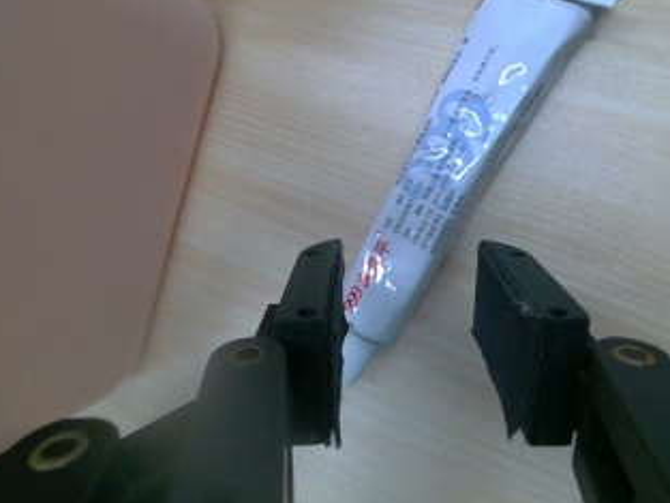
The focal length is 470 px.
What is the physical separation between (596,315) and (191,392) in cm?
14.0

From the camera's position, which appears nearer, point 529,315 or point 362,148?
point 529,315

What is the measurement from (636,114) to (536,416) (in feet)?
0.301

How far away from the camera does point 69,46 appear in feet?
0.358

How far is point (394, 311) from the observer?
136 mm

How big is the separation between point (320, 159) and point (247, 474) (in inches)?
4.43

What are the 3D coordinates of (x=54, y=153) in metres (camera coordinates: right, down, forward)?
(-0.067, -0.024, 0.117)

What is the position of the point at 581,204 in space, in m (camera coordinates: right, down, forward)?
(0.069, -0.013, 0.125)

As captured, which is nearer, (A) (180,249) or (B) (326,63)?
(B) (326,63)

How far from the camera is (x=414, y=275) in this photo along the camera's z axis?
5.22 inches

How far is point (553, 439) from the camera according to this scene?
0.240ft

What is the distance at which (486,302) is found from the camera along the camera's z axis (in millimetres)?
91

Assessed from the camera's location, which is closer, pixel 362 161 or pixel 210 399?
pixel 210 399

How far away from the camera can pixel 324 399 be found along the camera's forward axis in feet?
0.250

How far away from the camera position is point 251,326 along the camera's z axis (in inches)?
6.44

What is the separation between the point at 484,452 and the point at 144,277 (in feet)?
0.411

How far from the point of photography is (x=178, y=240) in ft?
0.554

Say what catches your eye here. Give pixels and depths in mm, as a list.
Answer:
- tube [463,144]: 123 mm
